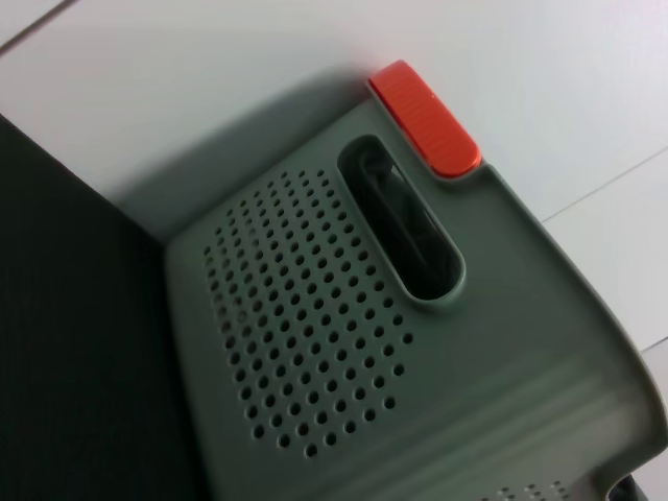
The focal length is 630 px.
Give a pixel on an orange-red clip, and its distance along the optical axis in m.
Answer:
(425, 117), 0.322 m

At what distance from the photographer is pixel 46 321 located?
0.259 metres

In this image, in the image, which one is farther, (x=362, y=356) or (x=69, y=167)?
(x=69, y=167)

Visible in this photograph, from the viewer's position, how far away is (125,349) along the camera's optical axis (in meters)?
0.303

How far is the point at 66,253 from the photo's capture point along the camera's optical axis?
0.999 ft

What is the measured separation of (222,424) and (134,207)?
16.6 centimetres

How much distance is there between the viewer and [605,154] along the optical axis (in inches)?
21.03

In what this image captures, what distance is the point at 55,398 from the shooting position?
238mm

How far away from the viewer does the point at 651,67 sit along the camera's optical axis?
1.574 ft

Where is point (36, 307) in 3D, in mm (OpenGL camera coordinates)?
(-117, -22, -259)

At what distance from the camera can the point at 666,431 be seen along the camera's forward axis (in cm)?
26.3

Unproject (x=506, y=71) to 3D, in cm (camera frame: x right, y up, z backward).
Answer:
(12.2, 12.5, -43.7)

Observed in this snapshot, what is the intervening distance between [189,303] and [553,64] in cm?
29.8

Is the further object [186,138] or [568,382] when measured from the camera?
[186,138]

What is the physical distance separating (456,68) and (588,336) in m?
0.232

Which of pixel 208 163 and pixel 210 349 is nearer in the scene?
pixel 210 349

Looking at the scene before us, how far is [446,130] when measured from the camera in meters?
0.310

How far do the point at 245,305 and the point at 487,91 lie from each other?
23.7 centimetres
